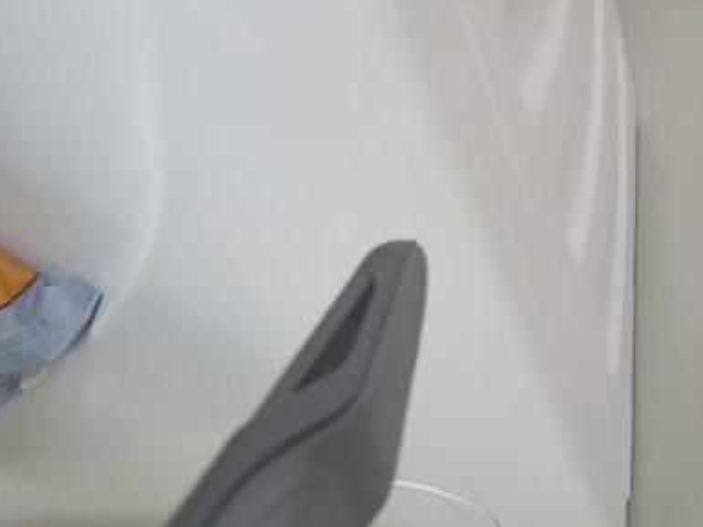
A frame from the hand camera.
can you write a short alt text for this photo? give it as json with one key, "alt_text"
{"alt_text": "a grey gripper finger in front of a smooth white surface, with a bit of orange and blue fabric at the left edge"}
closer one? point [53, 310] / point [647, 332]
Point [53, 310] is nearer.
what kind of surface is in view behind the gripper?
it's a smooth, shiny white surface with curved parts.
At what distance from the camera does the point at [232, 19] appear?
Estimated at 248 millimetres.
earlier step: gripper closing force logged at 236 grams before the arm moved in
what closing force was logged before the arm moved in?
236 grams
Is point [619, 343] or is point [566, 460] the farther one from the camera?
Point [619, 343] is further away.
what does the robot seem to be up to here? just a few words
maybe handling some fabric, but it's not clear
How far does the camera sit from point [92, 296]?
I'd estimate 374 millimetres.
